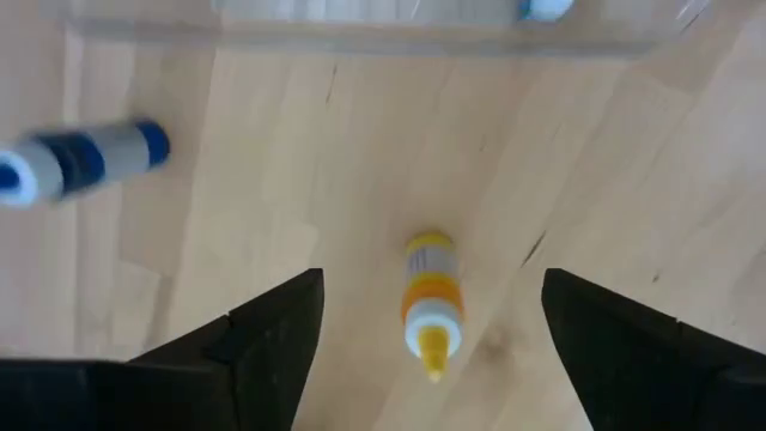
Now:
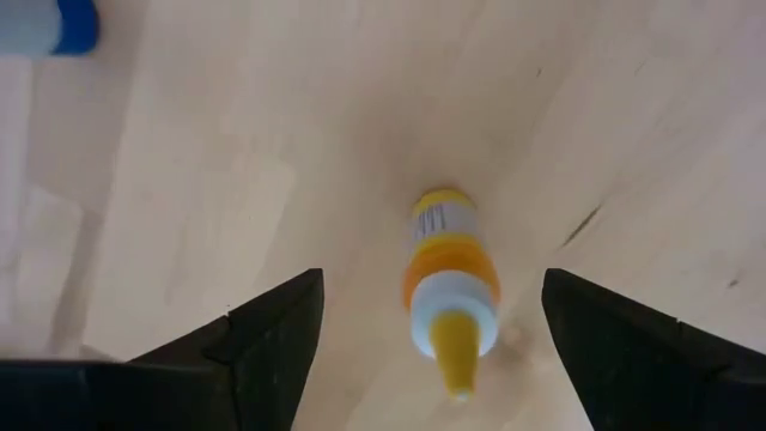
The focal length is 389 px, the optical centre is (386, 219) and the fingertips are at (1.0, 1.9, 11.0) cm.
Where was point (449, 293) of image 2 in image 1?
[429, 315]
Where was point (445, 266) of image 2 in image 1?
[427, 294]
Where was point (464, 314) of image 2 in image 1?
[439, 330]
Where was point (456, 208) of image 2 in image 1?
[436, 250]
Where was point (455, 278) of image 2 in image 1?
[433, 303]
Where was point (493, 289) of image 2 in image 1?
[460, 310]
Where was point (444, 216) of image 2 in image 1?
[426, 258]
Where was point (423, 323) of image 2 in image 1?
[413, 337]
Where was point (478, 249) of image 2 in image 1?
[449, 281]
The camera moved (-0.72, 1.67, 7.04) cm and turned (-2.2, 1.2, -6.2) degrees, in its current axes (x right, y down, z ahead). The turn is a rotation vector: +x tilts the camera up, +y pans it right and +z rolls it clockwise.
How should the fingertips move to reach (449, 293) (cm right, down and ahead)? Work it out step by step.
In image 1: (429, 315)
Lens distortion: small
With the camera's turn undone = (429, 315) rotated by (2.2, -1.2, 6.2) degrees = (411, 303)
Parallax in x = 411 − 449 = -38 px
Pixels from centre = 411 − 386 = 25 px
Depth = (focal length × move right − pixels from centre × move ahead) / parallax = (389 × (-0.72) − 25 × 7.04) / (-38) = (-280.08 − 176) / (-38) = -456.08 / (-38) = 12.0 cm
Right of the camera = (x − centre x) × depth / focal length = (449 − 386) × 12.0 / 389 = 1.9 cm
Down from the camera = (y − centre y) × depth / focal length = (293 − 219) × 12.0 / 389 = 2.3 cm
From the fingertips = (right, down, depth) − fingertips = (1.9, 2.3, 12.0) − (1.0, 1.9, 11.0) = (0.9, 0.4, 1.0) cm
If I closed now, would that point be between the fingertips? maybe
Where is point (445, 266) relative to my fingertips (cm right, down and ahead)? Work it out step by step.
In image 1: (427, 294)
Lens distortion: small
With the camera's turn undone = (427, 294) rotated by (2.2, -1.2, 6.2) degrees = (411, 282)
Parallax in x = 411 − 445 = -34 px
Pixels from centre = 411 − 386 = 25 px
Depth = (focal length × move right − pixels from centre × move ahead) / parallax = (389 × (-0.72) − 25 × 7.04) / (-34) = (-280.08 − 176) / (-34) = -456.08 / (-34) = 13.4 cm
Right of the camera = (x − centre x) × depth / focal length = (445 − 386) × 13.4 / 389 = 2.0 cm
Down from the camera = (y − centre y) × depth / focal length = (266 − 219) × 13.4 / 389 = 1.6 cm
From the fingertips = (right, down, depth) − fingertips = (2.0, 1.6, 13.4) − (1.0, 1.9, 11.0) = (1.0, -0.3, 2.4) cm
If I closed now, would that point be between the fingertips? no
